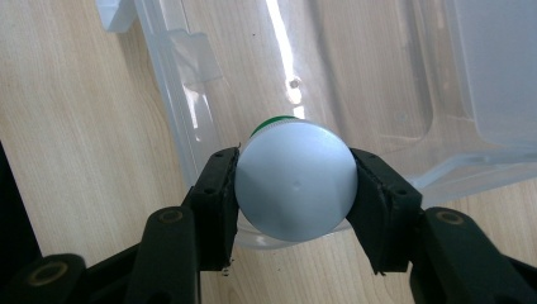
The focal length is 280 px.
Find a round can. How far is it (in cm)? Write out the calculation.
Pixel: (294, 179)
Endpoints: (238, 158), (352, 204)
Size in the image = sqrt((352 - 238)^2 + (204 - 158)^2) = 123 px
Actual size ≈ 3.8 cm
Distance from the camera = focal length * actual size / size in the image = 280 * 3.8 / 123 = 8.7 cm
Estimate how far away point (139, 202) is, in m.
0.217
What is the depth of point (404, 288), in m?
0.238
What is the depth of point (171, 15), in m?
0.208
